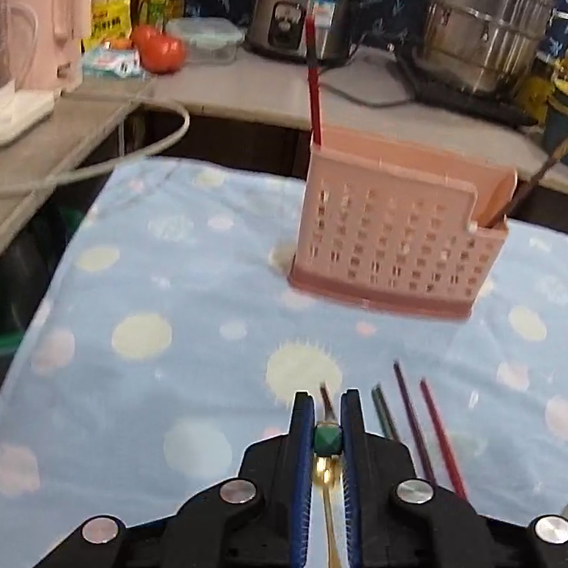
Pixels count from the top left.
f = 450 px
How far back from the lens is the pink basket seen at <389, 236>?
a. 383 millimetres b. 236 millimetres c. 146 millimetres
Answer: a
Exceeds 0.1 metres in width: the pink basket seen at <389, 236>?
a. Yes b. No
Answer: a
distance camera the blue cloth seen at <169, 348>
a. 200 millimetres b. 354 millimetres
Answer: b
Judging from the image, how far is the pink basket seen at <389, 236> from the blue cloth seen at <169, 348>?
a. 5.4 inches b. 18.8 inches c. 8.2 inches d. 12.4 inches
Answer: c
